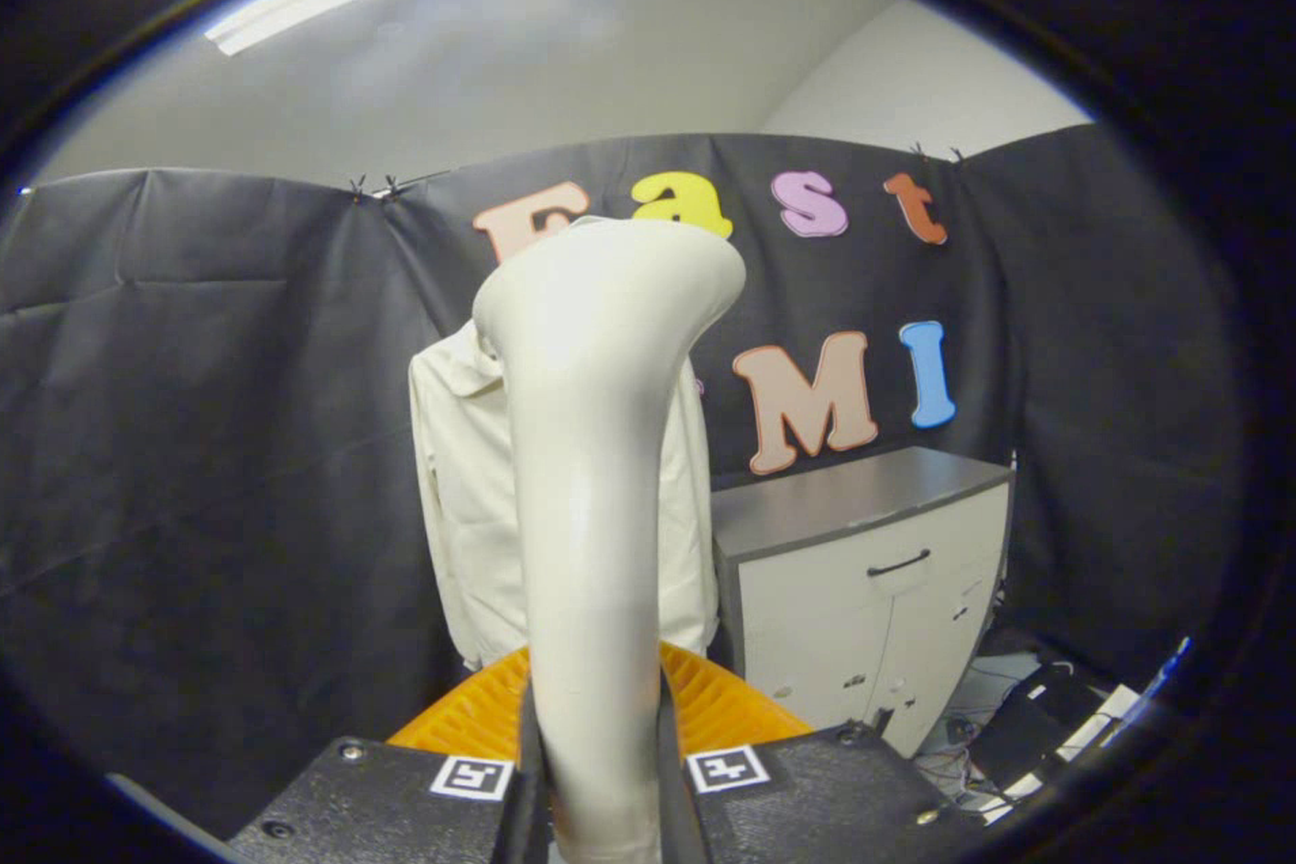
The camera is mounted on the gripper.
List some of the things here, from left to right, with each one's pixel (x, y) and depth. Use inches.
1. white jacket: [459, 409]; 23.7 in
2. orange letter: [510, 227]; 33.8 in
3. yellow letter: [682, 196]; 33.0 in
4. pink letter: [811, 211]; 32.5 in
5. orange letter: [833, 410]; 36.0 in
6. white cabinet: [861, 590]; 21.3 in
7. orange letter: [913, 200]; 31.0 in
8. blue letter: [923, 340]; 34.0 in

